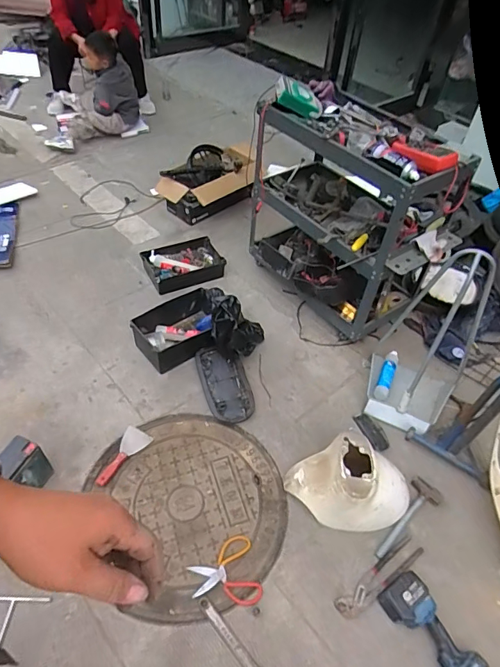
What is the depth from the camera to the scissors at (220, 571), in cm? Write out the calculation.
Edges: (192, 594), (262, 594)
Physical size parallel to the image plane ≈ 18.7 cm
Size in the image = 262 − 192 = 70 px
Focal length ≈ 440 px
Distance from the camera = focal length × physical size / size in the image = 440 × 18.7 / 70 = 117.5 cm
